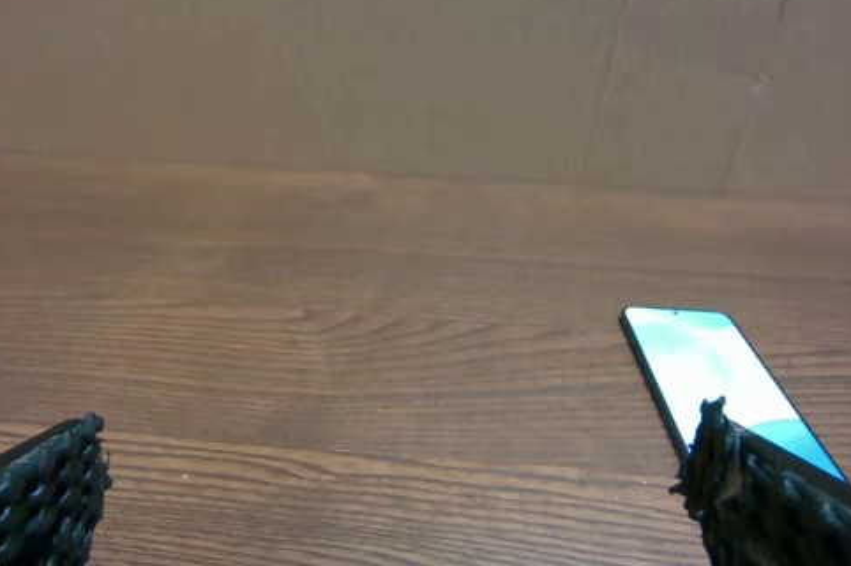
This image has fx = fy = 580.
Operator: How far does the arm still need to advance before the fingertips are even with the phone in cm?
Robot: 22.6 cm more.
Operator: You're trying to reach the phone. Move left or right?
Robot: Going by the photo, right.
